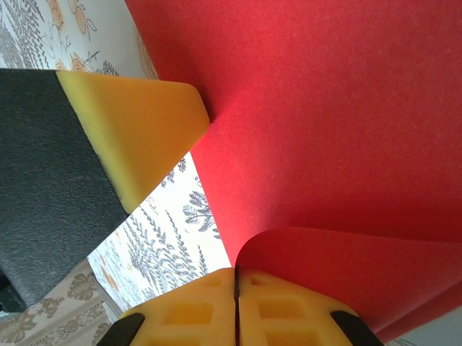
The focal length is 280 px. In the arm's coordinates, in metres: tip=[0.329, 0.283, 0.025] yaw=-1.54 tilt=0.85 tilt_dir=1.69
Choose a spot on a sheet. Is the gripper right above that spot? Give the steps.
Sheet: pixel (325, 108)
Spot straight below the gripper: (264, 259)
Error right in the image ~ 0.016 m
Error up in the image ~ 0.059 m
Image right, in the arm's axes = (cos(yaw), sin(yaw)) = (cos(-1.54), sin(-1.54)) = (0.031, -1.000)
Image up, in the arm's axes = (-sin(yaw), cos(yaw)) = (1.000, 0.031)
Move = error right * image right + error up * image up = 0.016 * (0.031, -1.000) + 0.059 * (1.000, 0.031) = (0.059, -0.014) m
Target = tip + move = (0.329, 0.283) + (0.059, -0.014) = (0.388, 0.269) m
Distance to move = sqrt(0.059**2 + (-0.014)**2) = 0.061 m
Lined up (within 0.02 m)? 0.061 >= 0.02, so no
